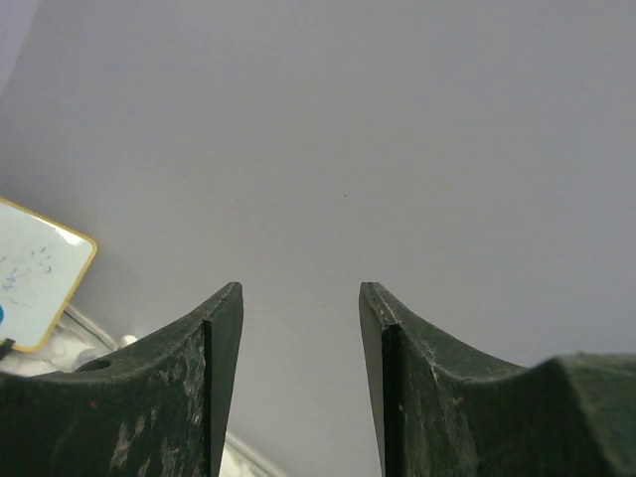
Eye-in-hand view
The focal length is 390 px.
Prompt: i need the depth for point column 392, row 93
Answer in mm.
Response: 573 millimetres.

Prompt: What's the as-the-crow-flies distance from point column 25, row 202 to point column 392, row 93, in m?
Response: 0.679 metres.

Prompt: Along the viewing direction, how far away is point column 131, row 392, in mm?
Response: 60 millimetres.

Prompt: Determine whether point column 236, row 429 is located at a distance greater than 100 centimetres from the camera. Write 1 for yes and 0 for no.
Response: 0

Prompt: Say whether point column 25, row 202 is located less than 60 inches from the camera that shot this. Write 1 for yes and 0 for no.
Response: 1

